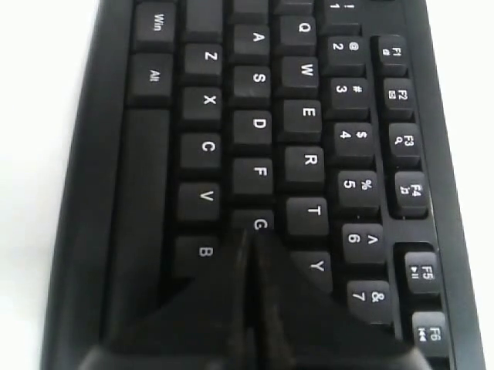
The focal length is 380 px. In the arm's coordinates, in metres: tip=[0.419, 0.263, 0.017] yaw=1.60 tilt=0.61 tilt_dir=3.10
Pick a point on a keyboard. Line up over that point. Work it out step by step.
Keyboard: at (255, 123)
Spot straight below the gripper: (249, 275)
Gap right in the image: about 0.002 m
Gap up in the image: about 0.055 m
Image right, in the arm's axes = (cos(yaw), sin(yaw)) = (cos(1.60), sin(1.60)) = (-0.029, 1.000)
Image up, in the arm's axes = (-sin(yaw), cos(yaw)) = (-1.000, -0.029)
Move = gap right * image right + gap up * image up = 0.002 * (-0.029, 1.000) + 0.055 * (-1.000, -0.029) = (-0.055, 0.000) m
Goal = tip + move = (0.419, 0.263) + (-0.055, 0.000) = (0.364, 0.263) m
Length of the move = sqrt((-0.055)^2 + 0.000^2) = 0.055 m
Lined up to begin with (within 0.02 m)? 0.055 >= 0.02, so no
